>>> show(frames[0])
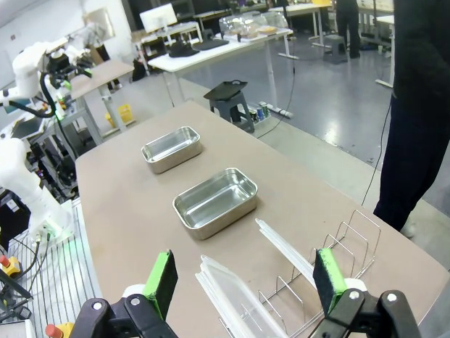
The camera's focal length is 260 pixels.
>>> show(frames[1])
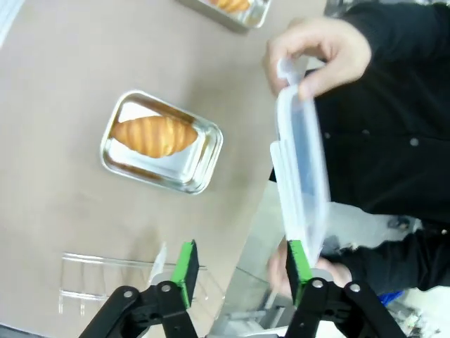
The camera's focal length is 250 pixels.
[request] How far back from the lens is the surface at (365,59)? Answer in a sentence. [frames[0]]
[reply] Seen from the camera, the surface at (365,59) lies at a depth of 366.6 cm.
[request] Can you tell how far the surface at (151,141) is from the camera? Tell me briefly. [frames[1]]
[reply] The surface at (151,141) is at a depth of 39.0 cm.
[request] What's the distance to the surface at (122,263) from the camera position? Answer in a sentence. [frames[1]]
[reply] The distance between the lens and the surface at (122,263) is 44.3 cm.
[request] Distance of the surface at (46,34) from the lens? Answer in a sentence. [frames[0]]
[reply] The z-distance from the camera to the surface at (46,34) is 397.5 cm.
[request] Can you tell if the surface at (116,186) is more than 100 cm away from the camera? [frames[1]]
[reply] no
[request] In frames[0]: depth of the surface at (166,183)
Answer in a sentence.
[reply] Seen from the camera, the surface at (166,183) lies at a depth of 75.9 cm.
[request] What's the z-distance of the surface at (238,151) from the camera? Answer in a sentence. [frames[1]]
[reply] The image puts the surface at (238,151) at a depth of 51.5 cm.
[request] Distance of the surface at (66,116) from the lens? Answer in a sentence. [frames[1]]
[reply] Looking through the camera, the surface at (66,116) is about 35.2 cm away.
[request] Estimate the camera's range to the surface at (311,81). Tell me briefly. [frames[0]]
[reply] The camera depth at the surface at (311,81) is 325.4 cm.
